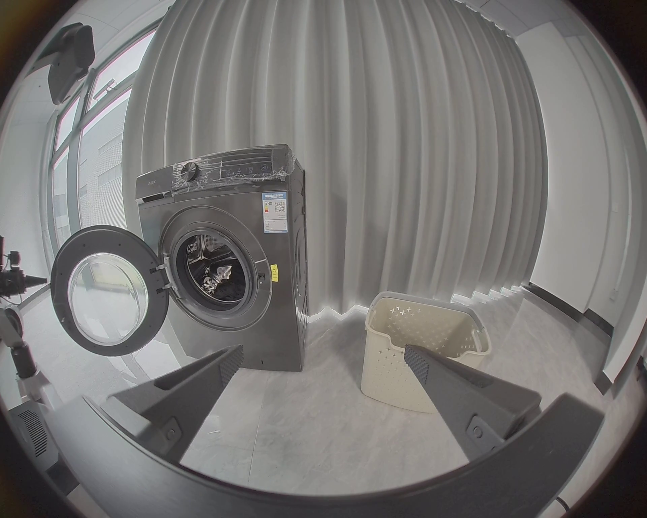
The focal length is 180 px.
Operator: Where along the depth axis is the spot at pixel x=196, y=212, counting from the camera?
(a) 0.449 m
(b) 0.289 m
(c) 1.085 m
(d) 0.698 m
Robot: a
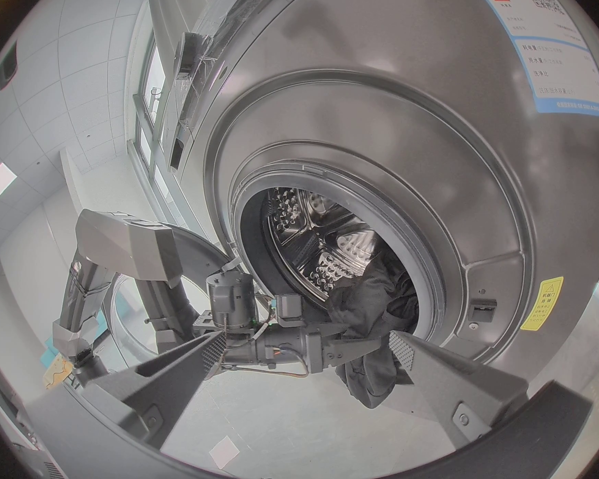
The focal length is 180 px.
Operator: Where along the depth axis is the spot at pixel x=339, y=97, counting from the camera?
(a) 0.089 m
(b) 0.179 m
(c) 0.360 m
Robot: a
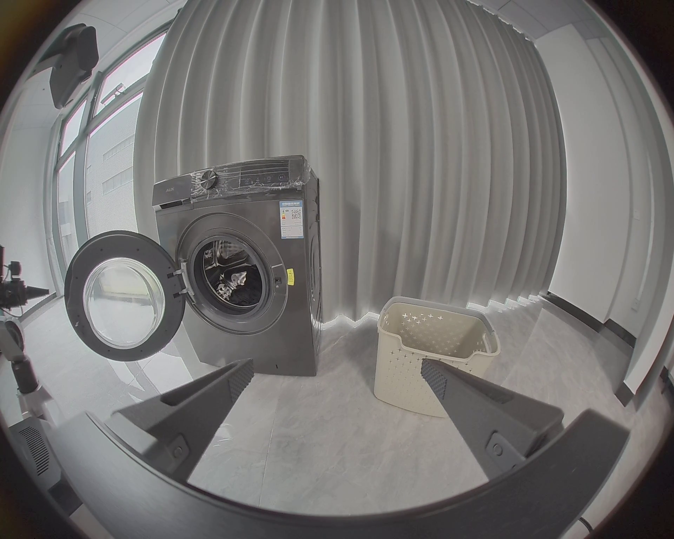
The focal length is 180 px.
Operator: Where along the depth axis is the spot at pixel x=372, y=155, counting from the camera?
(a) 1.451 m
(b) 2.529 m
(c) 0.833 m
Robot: c
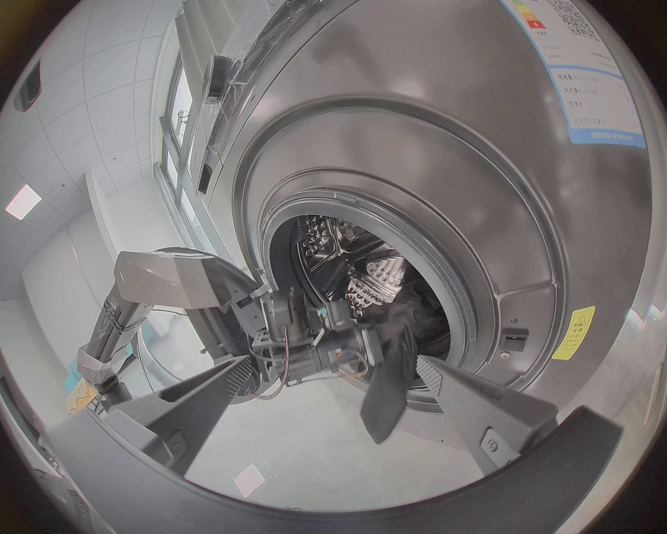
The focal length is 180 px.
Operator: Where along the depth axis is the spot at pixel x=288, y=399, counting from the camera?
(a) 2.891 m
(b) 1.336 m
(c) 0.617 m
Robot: c
